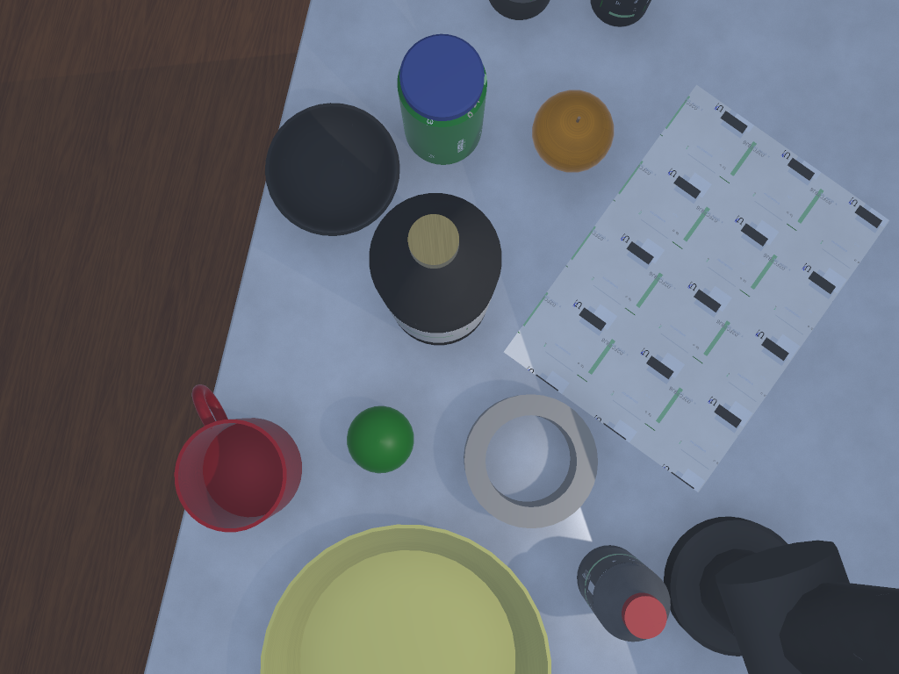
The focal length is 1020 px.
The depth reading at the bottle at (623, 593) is 75 cm.
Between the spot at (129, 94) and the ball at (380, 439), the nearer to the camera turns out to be the ball at (380, 439).
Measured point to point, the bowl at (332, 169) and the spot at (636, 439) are 36 cm apart.
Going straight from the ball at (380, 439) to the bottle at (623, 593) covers 23 cm.
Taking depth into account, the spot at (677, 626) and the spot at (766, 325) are 27 cm apart.
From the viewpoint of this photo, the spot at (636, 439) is 90 cm away.
